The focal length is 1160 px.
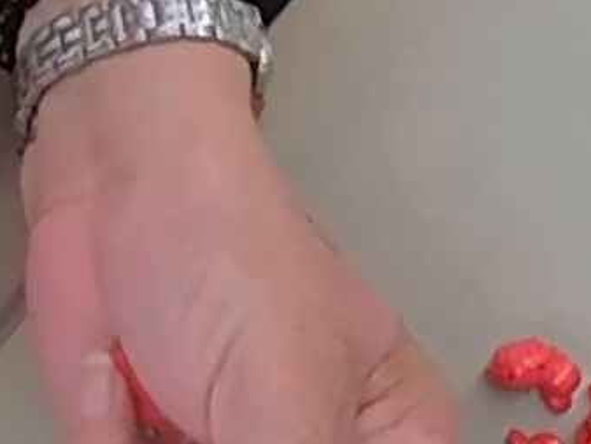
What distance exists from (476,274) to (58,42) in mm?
111

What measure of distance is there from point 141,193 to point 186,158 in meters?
0.012

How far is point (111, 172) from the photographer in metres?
0.250

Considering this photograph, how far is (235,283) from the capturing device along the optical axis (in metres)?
0.225

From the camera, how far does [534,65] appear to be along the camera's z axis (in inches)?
11.37

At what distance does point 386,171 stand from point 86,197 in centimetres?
7.4

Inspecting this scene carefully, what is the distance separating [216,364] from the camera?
0.225m

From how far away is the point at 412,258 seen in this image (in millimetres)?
278

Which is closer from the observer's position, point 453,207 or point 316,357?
point 316,357

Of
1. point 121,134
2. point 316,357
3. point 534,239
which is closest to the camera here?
point 316,357

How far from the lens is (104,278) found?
0.241 m

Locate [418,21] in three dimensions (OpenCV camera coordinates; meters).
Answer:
(0.031, -0.051, 0.292)

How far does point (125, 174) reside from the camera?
0.247 meters

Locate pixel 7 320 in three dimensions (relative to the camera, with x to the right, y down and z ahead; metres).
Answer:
(-0.083, 0.028, 0.348)

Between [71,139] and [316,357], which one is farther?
[71,139]

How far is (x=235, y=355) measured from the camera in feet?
0.735

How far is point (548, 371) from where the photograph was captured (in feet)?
0.869

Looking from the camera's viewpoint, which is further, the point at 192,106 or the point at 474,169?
the point at 474,169

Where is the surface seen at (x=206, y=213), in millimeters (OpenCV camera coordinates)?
(-18, -2, 233)

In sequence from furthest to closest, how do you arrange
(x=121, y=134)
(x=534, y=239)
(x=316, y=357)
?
(x=534, y=239), (x=121, y=134), (x=316, y=357)

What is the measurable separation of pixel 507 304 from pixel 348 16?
8.3cm
